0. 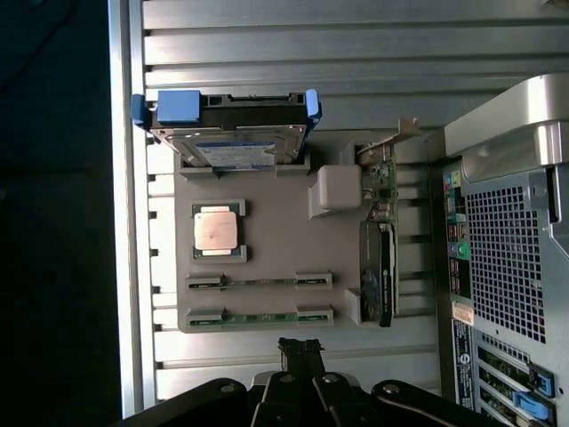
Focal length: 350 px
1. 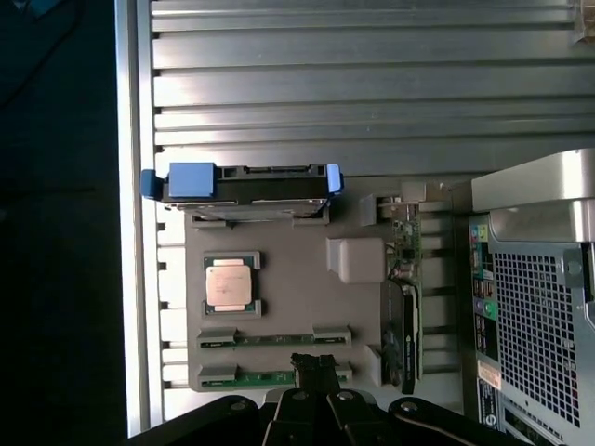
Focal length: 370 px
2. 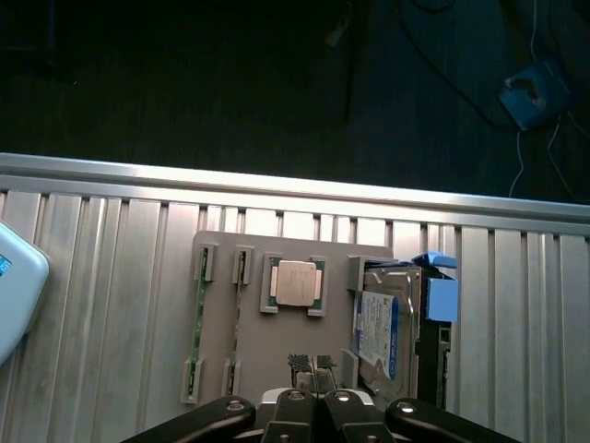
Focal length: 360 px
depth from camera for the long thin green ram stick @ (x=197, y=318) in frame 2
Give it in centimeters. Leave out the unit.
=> 34.1
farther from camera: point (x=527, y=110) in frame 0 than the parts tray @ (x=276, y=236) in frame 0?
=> No
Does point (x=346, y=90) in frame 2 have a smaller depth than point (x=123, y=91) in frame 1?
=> No
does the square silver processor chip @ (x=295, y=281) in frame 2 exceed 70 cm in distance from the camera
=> No
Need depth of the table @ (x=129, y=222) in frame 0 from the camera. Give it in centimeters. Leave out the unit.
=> 37.2
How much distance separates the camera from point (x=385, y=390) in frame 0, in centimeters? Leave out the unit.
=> 10.0
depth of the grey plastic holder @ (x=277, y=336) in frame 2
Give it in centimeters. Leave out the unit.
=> 36.1
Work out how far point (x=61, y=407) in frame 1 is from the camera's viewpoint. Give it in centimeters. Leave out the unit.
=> 118.6
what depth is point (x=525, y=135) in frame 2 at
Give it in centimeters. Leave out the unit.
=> 139.3
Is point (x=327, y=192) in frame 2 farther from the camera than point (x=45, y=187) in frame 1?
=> No
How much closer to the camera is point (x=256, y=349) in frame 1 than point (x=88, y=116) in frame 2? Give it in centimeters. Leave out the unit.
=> 86.2
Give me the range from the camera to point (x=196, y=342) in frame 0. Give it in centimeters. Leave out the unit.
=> 36.9
